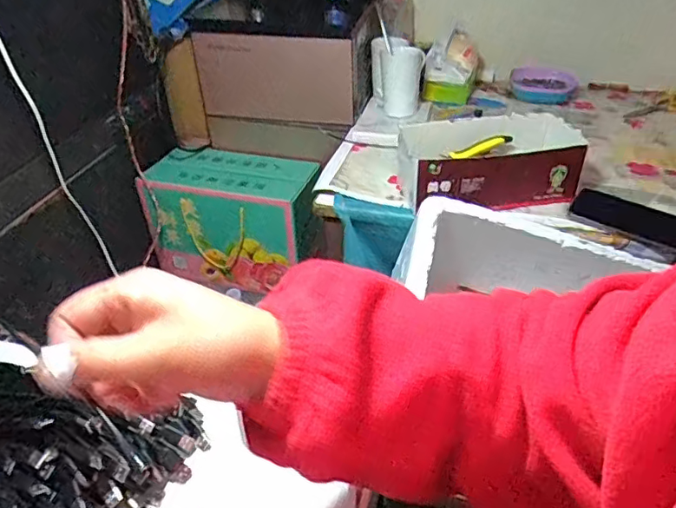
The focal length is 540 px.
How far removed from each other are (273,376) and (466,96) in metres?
0.969

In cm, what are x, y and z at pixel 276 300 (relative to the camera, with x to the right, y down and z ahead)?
(-3.6, 2.7, 32.0)

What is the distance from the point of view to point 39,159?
0.798 meters

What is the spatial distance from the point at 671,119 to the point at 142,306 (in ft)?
3.582

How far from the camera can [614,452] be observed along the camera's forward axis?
263 millimetres

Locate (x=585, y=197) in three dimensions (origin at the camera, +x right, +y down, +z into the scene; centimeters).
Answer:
(37.3, -8.5, 80.0)

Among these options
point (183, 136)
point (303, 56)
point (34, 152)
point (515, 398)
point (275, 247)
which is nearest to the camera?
point (515, 398)

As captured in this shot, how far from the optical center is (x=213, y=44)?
982 millimetres

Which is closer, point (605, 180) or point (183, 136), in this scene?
point (605, 180)

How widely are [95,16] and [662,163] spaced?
38.52 inches

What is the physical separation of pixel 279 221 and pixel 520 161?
45.0 cm

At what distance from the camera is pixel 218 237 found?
107.8 cm

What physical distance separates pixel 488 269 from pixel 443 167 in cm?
16.5

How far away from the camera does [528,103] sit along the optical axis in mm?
1125

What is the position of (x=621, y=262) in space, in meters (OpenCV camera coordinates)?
(0.368, 0.011, 0.688)

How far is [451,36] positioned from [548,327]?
2.699 ft

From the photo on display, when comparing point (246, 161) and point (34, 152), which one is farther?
point (246, 161)

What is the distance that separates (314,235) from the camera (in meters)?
1.019

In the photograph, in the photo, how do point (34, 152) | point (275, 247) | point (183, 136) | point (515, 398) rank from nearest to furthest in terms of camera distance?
point (515, 398) → point (34, 152) → point (275, 247) → point (183, 136)

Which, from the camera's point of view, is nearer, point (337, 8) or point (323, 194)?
point (323, 194)

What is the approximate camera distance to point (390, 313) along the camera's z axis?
0.325 metres

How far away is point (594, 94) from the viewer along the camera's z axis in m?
1.123

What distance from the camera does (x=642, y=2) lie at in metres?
0.795
